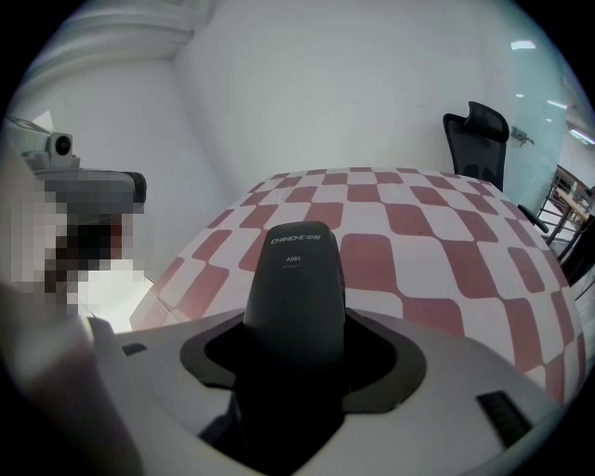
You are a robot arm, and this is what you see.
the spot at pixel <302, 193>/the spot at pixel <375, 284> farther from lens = spot at pixel <302, 193>
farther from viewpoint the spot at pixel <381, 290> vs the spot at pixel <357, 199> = spot at pixel <357, 199>
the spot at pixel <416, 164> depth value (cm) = 67.6
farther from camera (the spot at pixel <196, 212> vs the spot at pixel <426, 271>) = spot at pixel <196, 212>
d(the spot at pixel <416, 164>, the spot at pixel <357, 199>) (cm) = 86.1
